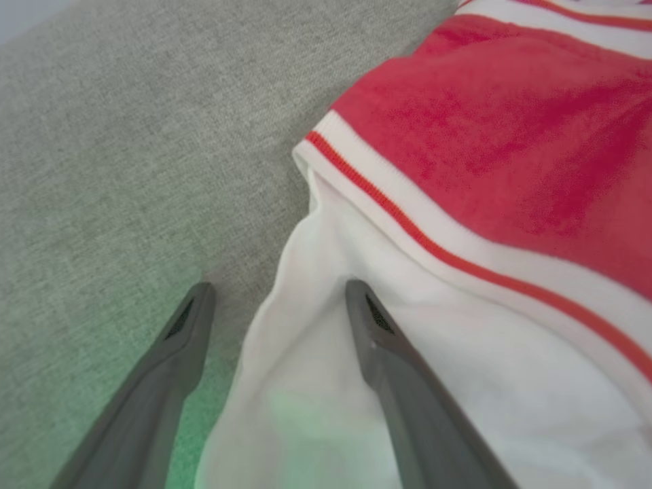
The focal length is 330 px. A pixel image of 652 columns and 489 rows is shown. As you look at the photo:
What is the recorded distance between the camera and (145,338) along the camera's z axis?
0.114m

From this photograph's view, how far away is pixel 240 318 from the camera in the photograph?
118 mm

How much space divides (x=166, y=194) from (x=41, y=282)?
0.194ft

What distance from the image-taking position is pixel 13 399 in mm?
106

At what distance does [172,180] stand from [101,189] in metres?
0.031

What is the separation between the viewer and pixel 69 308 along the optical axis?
0.377ft

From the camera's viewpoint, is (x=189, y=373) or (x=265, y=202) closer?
(x=189, y=373)

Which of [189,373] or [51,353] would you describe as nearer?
[189,373]

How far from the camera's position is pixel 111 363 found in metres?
0.112

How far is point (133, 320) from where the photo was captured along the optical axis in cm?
11.5

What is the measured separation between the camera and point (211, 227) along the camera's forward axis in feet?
0.412

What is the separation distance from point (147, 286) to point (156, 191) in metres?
0.039

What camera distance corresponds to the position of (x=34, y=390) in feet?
0.353

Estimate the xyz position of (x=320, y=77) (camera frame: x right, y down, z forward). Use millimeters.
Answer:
(-2, -72, 142)

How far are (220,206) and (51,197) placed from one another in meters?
0.073

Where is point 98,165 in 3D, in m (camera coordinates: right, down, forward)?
(-0.096, -0.034, 0.130)

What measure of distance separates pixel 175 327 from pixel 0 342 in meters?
0.090

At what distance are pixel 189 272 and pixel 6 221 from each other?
8.5cm

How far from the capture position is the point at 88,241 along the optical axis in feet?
0.398

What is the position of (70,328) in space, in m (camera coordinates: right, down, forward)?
(-0.095, 0.032, 0.113)

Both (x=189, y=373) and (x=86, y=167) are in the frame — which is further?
(x=86, y=167)
